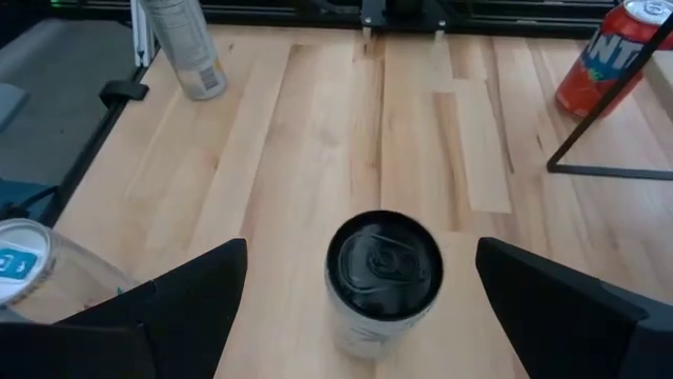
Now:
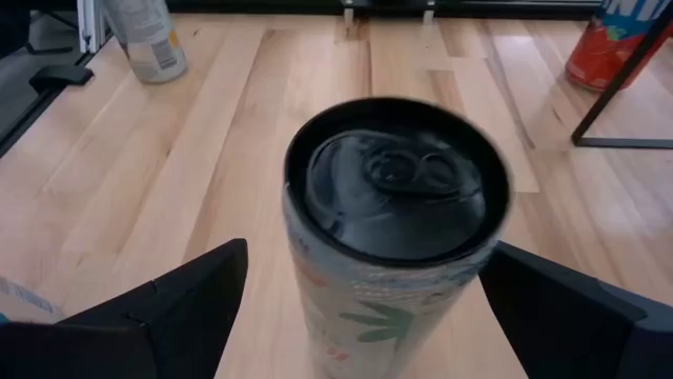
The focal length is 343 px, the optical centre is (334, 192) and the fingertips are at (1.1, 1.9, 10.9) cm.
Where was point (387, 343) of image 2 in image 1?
[376, 343]
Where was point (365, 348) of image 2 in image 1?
[364, 343]
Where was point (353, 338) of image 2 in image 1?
[357, 338]
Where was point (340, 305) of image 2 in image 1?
[349, 325]
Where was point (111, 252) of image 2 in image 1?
[181, 249]
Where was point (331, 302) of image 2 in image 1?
[345, 322]
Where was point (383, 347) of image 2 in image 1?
[374, 345]
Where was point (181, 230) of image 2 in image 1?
[231, 232]
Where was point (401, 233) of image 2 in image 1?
[383, 300]
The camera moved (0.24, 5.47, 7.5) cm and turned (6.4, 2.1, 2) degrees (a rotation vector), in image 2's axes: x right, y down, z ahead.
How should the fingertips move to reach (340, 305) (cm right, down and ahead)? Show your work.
Same point in image 1: (349, 325)
Lens distortion: small
With the camera's turn undone = (349, 325) rotated by (-6.4, -2.1, -2) degrees = (342, 371)
Parallax in y = 371 − 305 = 66 px
Pixels from centre = 371 − 192 = 179 px
Depth = (focal length × move down − pixels from centre × move ahead) / parallax = (343 × 5.47 − 179 × 7.5) / 66 = (1876.21 − 1342.5) / 66 = 533.71 / 66 = 8.1 cm
Right of the camera = (x − centre x) × depth / focal length = (340 − 334) × 8.1 / 343 = 0.1 cm
Down from the camera = (y − centre y) × depth / focal length = (305 − 192) × 8.1 / 343 = 2.7 cm
From the fingertips = (right, down, depth) − fingertips = (0.1, 2.7, 8.1) − (1.1, 1.9, 10.9) = (-1.0, 0.8, -2.8) cm
If I closed now, would that point be between the fingertips? maybe
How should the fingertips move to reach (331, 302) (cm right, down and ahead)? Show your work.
Same point in image 1: (345, 322)
Lens distortion: small
With the camera's turn undone = (345, 322) rotated by (-6.4, -2.1, -2) degrees = (338, 368)
Parallax in y = 368 − 302 = 66 px
Pixels from centre = 368 − 192 = 176 px
Depth = (focal length × move down − pixels from centre × move ahead) / parallax = (343 × 5.47 − 176 × 7.5) / 66 = (1876.21 − 1320) / 66 = 556.21 / 66 = 8.4 cm
Right of the camera = (x − centre x) × depth / focal length = (331 − 334) × 8.4 / 343 = -0.1 cm
Down from the camera = (y − centre y) × depth / focal length = (302 − 192) × 8.4 / 343 = 2.7 cm
From the fingertips = (right, down, depth) − fingertips = (-0.1, 2.7, 8.4) − (1.1, 1.9, 10.9) = (-1.2, 0.8, -2.5) cm
If I closed now, would that point be between the fingertips? maybe
